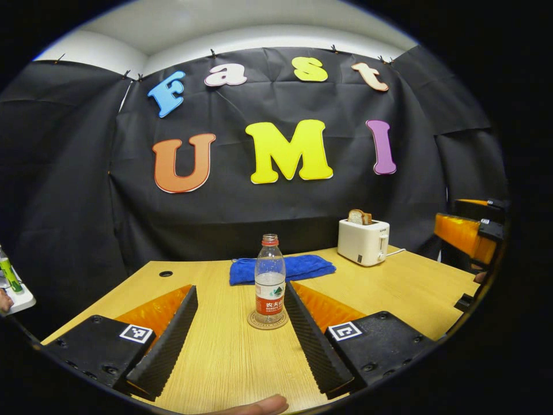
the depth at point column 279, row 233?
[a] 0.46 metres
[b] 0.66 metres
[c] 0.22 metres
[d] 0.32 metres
b
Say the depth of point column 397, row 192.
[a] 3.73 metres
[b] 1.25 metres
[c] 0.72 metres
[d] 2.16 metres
c
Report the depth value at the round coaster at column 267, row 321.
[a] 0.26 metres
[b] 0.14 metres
a
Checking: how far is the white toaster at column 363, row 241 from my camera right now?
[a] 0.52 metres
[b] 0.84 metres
a
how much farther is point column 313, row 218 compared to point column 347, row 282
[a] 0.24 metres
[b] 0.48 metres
a
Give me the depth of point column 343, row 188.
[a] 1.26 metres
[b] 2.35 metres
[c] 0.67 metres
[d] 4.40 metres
c
